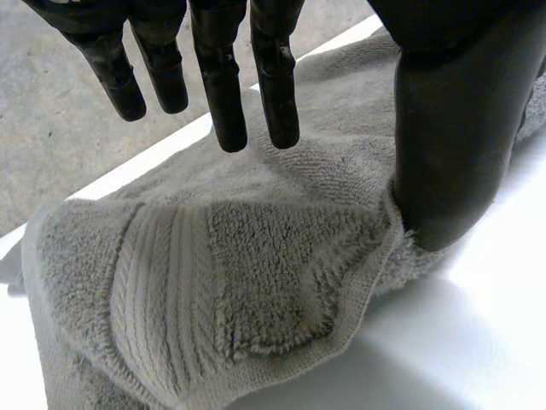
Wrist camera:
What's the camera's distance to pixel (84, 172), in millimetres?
589 mm

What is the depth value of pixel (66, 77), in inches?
21.5 in

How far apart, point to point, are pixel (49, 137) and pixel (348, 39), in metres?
0.639 m

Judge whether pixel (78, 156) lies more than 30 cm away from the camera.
yes

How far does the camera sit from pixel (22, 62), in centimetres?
51.3 cm

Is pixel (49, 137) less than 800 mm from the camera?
yes

